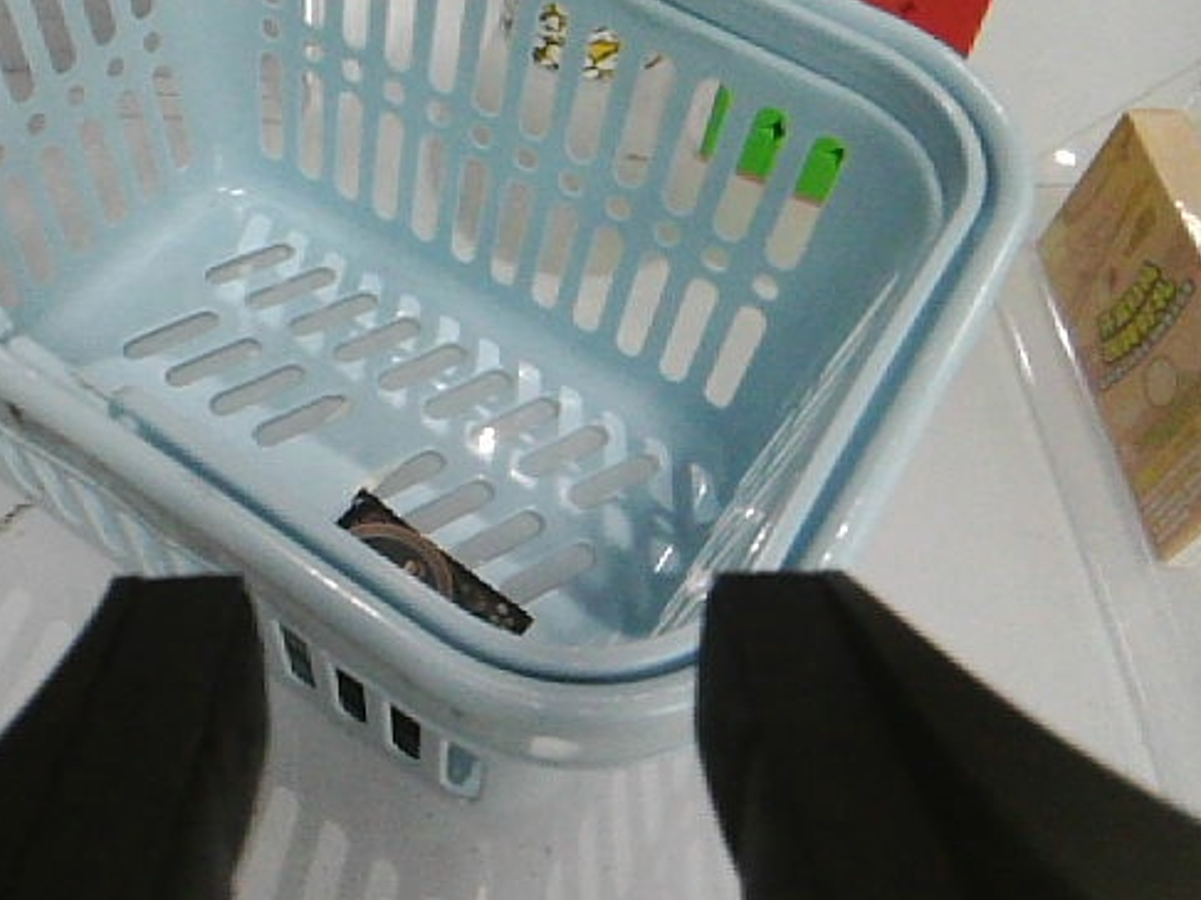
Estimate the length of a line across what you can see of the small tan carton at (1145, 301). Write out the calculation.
Actual size ≈ 15.9 cm
Endpoints: (1145, 110), (1145, 525)
Apparent size = 525 - 110 = 415 px
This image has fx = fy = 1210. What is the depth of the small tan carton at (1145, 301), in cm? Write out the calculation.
Depth = focal length × actual size / apparent size = 1210 × 15.9 / 415 = 46.4 cm
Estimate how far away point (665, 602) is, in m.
0.426
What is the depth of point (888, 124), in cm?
33.9
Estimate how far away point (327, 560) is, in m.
0.232
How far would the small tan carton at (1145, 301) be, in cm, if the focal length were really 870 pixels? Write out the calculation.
Depth = focal length × actual size / apparent size = 870 × 15.9 / 415 = 33.3 cm
